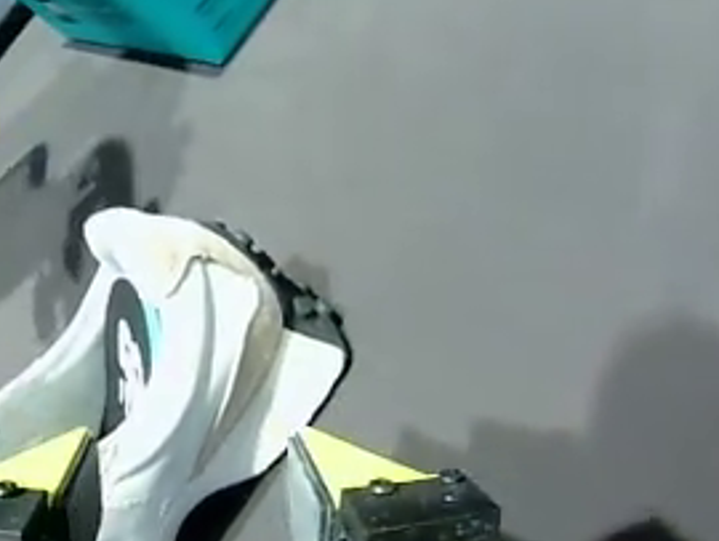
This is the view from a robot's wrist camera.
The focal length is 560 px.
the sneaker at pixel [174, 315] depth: 19.2 centimetres
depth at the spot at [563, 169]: 25.3 centimetres
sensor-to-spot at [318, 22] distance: 38.2 centimetres
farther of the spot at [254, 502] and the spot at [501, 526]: the spot at [254, 502]
